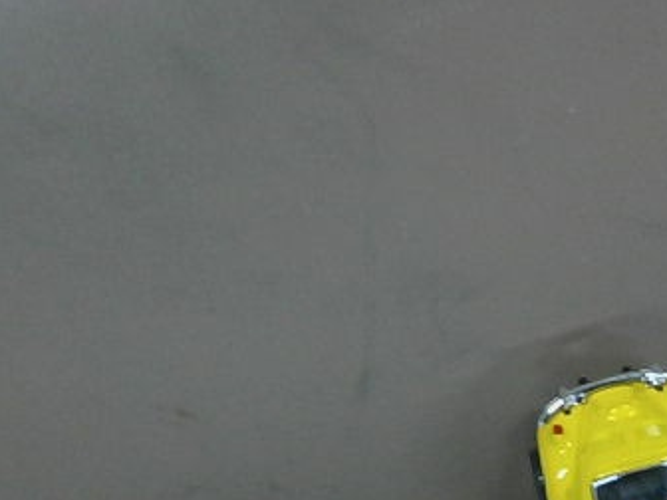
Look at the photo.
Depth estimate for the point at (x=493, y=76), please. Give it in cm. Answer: 23.3
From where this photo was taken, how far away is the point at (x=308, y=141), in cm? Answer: 23.7
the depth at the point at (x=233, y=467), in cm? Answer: 25.1
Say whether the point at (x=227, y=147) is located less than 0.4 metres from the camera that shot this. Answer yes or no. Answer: Yes
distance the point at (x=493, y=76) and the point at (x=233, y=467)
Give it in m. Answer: 0.124
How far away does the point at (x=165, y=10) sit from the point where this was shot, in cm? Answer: 23.5
